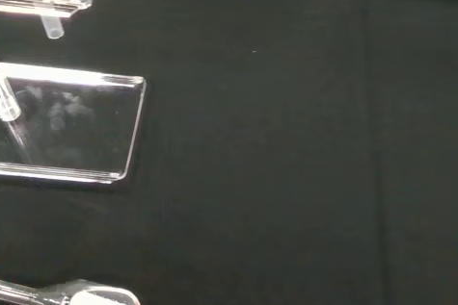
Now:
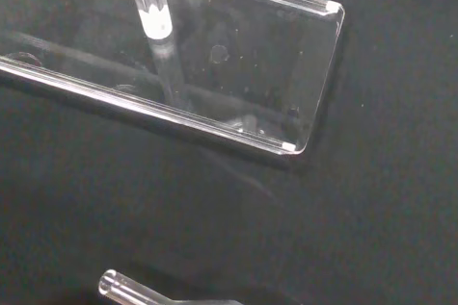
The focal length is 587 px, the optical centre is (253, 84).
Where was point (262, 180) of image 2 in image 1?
[97, 202]
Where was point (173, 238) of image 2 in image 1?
[34, 253]
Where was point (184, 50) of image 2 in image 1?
[31, 125]
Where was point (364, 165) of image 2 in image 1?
[169, 178]
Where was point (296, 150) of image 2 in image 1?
[119, 176]
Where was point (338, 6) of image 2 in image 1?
[141, 78]
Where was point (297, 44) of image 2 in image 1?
[114, 108]
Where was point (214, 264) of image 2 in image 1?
[67, 263]
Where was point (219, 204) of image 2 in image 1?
[67, 224]
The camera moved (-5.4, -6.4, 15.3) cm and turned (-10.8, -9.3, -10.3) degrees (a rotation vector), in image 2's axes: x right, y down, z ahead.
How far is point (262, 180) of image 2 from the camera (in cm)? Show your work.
Same point in image 1: (97, 202)
Lens distortion: small
Corrected for the turn = (97, 202) rotated by (10.8, 9.3, 10.3) degrees = (189, 68)
Parallax in y = 68 − 180 = -112 px
Pixels from centre = 68 − 84 = -16 px
Depth = (focal length × move down − pixels from centre × move ahead) / parallax = (587 × (-6.4) − (-16) × 15.3) / (-112) = (-3756.8 − (-244.8)) / (-112) = -3512 / (-112) = 31.4 cm
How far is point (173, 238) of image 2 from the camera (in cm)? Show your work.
Same point in image 1: (34, 253)
Lens distortion: small
Corrected for the turn = (34, 253) rotated by (10.8, 9.3, 10.3) degrees = (127, 103)
Parallax in y = 103 − 238 = -135 px
Pixels from centre = 103 − 84 = 19 px
Depth = (focal length × move down − pixels from centre × move ahead) / parallax = (587 × (-6.4) − 19 × 15.3) / (-135) = (-3756.8 − 290.7) / (-135) = -4047.5 / (-135) = 30.0 cm
